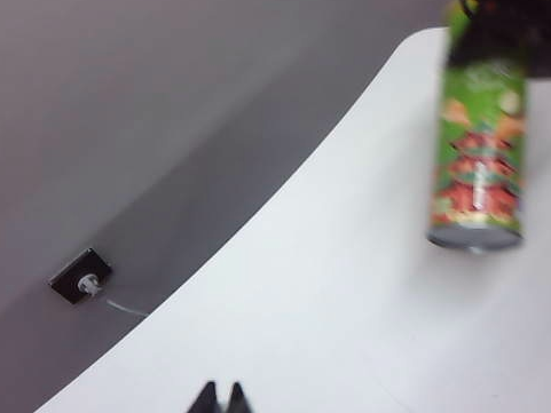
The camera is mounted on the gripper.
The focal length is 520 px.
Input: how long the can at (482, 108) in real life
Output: ~0.141 meters
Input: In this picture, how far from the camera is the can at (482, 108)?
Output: ~0.379 meters
